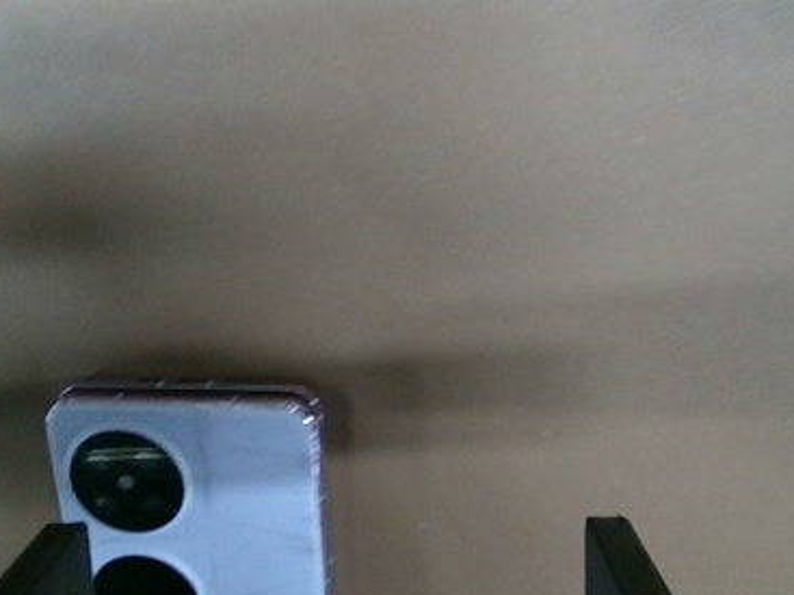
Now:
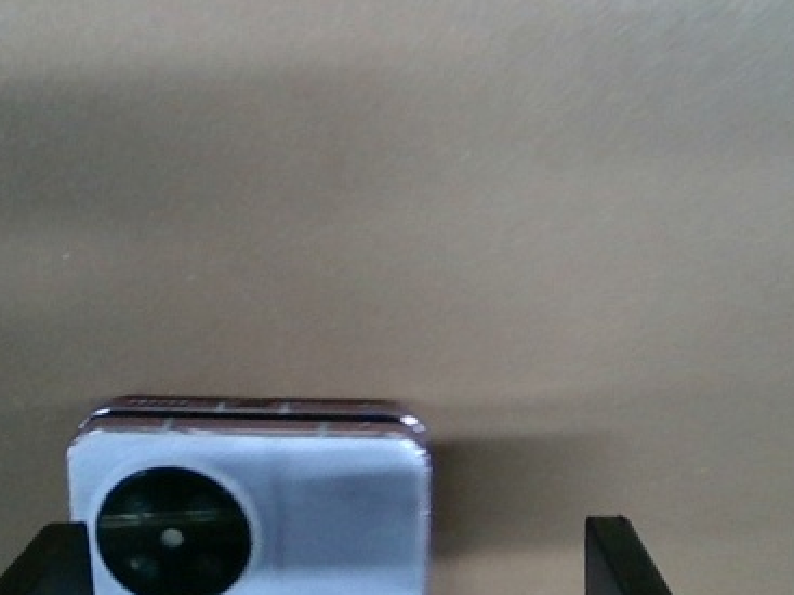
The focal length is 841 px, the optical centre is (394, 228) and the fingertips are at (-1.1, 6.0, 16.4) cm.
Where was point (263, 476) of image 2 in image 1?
[190, 437]
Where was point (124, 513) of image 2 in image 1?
[89, 464]
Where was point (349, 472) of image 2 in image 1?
[256, 435]
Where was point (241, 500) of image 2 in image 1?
[174, 455]
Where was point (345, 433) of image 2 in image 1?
[251, 406]
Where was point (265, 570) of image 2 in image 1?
[197, 506]
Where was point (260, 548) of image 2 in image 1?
[192, 490]
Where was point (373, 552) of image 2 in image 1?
[278, 494]
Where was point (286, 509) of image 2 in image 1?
[210, 462]
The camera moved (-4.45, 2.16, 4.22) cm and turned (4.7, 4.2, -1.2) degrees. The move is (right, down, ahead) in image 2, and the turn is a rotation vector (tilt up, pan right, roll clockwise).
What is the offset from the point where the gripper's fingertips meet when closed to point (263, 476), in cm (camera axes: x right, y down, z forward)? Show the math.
Match in image 1: (190, 437)
Lens distortion: small
Without the rotation = (190, 437) rotated by (-4.7, -4.2, 1.2) degrees = (112, 512)
Shift in x = 112 - 263 = -151 px
Pixels from centre = 112 - 394 = -282 px
Depth = (focal length · move right - pixels from centre · move ahead) / shift = (841 · (-4.45) - (-282) · 4.22) / (-151) = (-3742.45 - (-1190.04)) / (-151) = -2552.41 / (-151) = 16.9 cm
Right of the camera = (x - centre x) · depth / focal length = (263 - 394) · 16.9 / 841 = -2.6 cm
Down from the camera = (y - centre y) · depth / focal length = (476 - 228) · 16.9 / 841 = 5.0 cm
Offset = (right, down, depth) - fingertips = (-2.6, 5.0, 16.9) - (-1.1, 6.0, 16.4) = (-1.5, -1.0, 0.5) cm
If I closed now, would that point be between the fingertips? maybe
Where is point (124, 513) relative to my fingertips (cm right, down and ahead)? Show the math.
Match in image 1: (89, 464)
Lens distortion: small
Without the rotation = (89, 464) rotated by (-4.7, -4.2, 1.2) degrees = (2, 541)
Shift in x = 2 - 124 = -122 px
Pixels from centre = 2 - 394 = -392 px
Depth = (focal length · move right - pixels from centre · move ahead) / shift = (841 · (-4.45) - (-392) · 4.22) / (-122) = (-3742.45 - (-1654.24)) / (-122) = -2088.21 / (-122) = 17.1 cm
Right of the camera = (x - centre x) · depth / focal length = (124 - 394) · 17.1 / 841 = -5.5 cm
Down from the camera = (y - centre y) · depth / focal length = (513 - 228) · 17.1 / 841 = 5.8 cm
Offset = (right, down, depth) - fingertips = (-5.5, 5.8, 17.1) - (-1.1, 6.0, 16.4) = (-4.4, -0.2, 0.7) cm
If I closed now, would that point be between the fingertips? maybe
